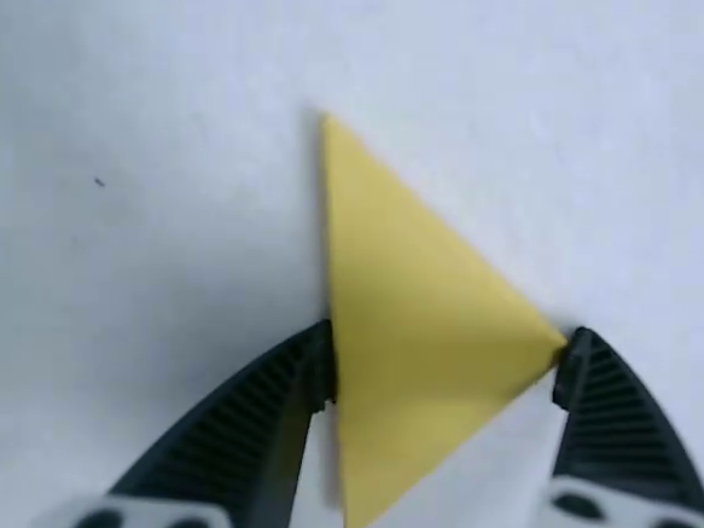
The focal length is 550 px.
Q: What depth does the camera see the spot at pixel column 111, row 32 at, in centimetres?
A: 10.7
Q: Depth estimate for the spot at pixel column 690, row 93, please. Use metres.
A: 0.115
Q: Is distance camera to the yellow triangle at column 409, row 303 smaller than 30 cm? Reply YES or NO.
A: YES
